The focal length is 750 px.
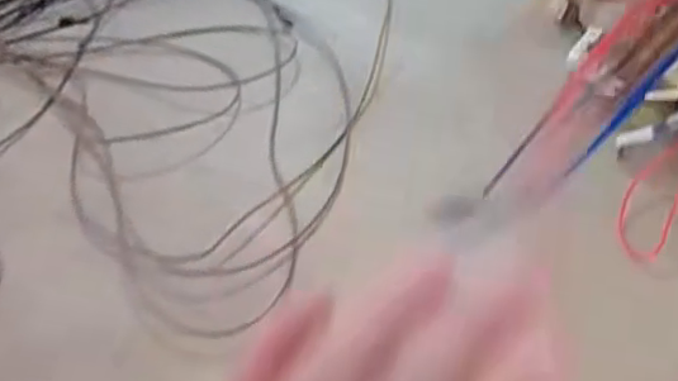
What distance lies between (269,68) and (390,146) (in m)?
0.133

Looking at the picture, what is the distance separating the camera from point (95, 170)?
1.847 ft

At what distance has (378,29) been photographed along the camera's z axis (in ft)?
2.057

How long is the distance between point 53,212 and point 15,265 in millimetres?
42

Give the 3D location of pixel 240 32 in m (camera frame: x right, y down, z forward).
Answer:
(-0.080, -0.134, 0.646)

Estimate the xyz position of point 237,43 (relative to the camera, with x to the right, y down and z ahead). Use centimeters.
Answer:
(-8.0, -12.2, 63.4)

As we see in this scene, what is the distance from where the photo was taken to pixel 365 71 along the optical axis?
597 millimetres

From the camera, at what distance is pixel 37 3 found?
0.690 metres

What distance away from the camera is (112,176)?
21.89 inches

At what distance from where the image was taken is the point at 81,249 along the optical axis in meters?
0.518

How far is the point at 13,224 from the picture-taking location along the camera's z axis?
54.1 centimetres

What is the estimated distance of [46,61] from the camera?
25.26 inches

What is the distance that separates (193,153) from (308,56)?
0.127 meters

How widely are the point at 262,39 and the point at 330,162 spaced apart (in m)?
0.148

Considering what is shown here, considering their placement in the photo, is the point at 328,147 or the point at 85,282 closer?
the point at 85,282

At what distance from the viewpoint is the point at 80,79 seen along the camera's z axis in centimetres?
63.0

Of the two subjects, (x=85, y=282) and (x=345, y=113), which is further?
(x=345, y=113)

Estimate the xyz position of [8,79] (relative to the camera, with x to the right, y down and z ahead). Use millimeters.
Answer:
(-254, -89, 633)

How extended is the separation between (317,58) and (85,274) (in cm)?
23.8
